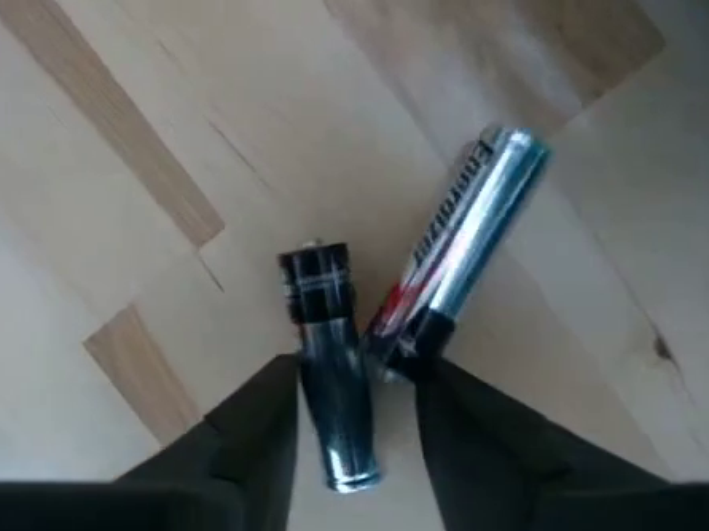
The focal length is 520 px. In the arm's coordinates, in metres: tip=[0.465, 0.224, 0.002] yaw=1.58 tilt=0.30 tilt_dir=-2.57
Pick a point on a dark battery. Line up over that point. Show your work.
Dark battery: pixel (327, 359)
Where the gripper would land: (355, 379)
Offset right in the image ≈ -0.005 m
Offset up in the image ≈ 0.006 m
Image right, in the arm's axes = (cos(yaw), sin(yaw)) = (cos(1.58), sin(1.58)) = (-0.009, 1.000)
Image up, in the arm's axes = (-sin(yaw), cos(yaw)) = (-1.000, -0.009)
Move = offset right × image right + offset up × image up = -0.005 × (-0.009, 1.000) + 0.006 × (-1.000, -0.009) = (-0.006, -0.005) m
New position = tip + move = (0.465, 0.224) + (-0.006, -0.005) = (0.459, 0.219) m
Distance to move = √((-0.006)² + (-0.005)²) = 0.008 m
Already lined up (within 0.02 m)? 0.008 < 0.02, so yes
